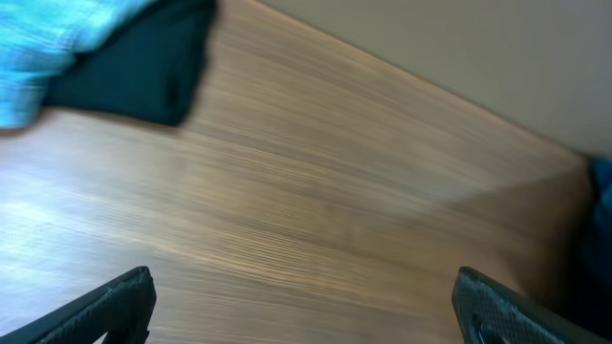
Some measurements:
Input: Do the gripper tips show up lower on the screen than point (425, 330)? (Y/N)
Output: N
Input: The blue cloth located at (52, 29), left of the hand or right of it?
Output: left
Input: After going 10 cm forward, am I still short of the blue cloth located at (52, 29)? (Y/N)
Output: Y
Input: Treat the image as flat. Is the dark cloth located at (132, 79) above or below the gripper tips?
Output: above
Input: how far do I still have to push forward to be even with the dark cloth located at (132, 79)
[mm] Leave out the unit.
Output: 237
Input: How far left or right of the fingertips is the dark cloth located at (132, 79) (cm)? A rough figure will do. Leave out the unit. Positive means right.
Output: -17
